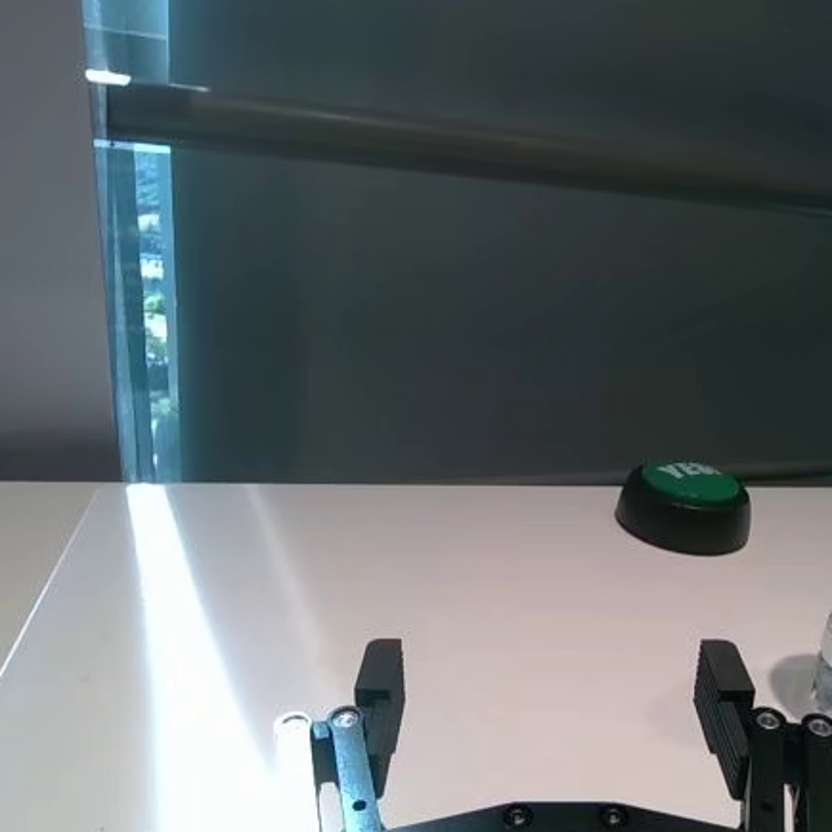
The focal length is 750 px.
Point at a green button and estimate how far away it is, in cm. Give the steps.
Location: (695, 482)
Endpoints: (647, 483), (737, 483)
Apparent size = 737 − 647 = 90 px
Real size ≈ 6.1 cm
Distance = focal length × real size / apparent size = 750 × 6.1 / 90 = 50.8 cm
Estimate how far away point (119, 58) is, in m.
0.804
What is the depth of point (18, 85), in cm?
43.3
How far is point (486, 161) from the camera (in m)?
0.682
